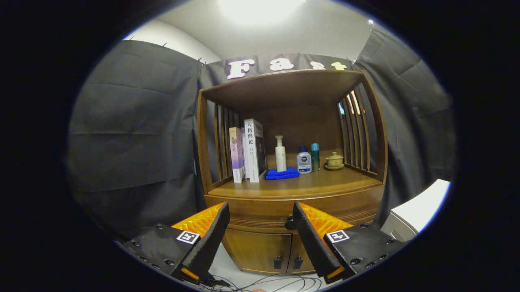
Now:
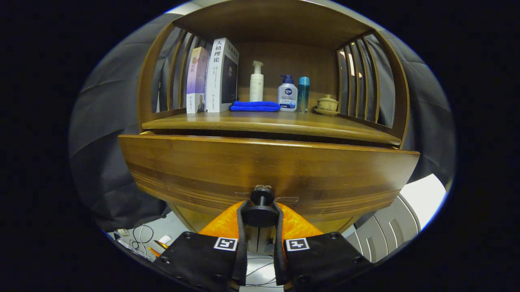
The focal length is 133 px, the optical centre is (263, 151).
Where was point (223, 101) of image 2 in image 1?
[259, 173]
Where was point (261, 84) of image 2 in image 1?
[283, 155]
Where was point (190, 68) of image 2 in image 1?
[231, 147]
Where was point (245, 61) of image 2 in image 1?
[268, 131]
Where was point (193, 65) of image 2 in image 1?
[233, 145]
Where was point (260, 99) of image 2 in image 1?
[284, 167]
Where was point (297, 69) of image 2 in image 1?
[308, 133]
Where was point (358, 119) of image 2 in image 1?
[358, 168]
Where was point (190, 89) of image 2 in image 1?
[235, 165]
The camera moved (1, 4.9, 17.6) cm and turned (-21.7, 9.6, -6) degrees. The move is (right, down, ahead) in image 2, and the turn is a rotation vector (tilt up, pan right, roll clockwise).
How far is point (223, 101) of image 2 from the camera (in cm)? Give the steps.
Match in image 1: (259, 173)
Lens distortion: too large to triangulate
Depth ~ 32.4 cm
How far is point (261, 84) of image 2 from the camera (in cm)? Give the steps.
Match in image 1: (283, 155)
Lens distortion: too large to triangulate
Depth ~ 36.8 cm
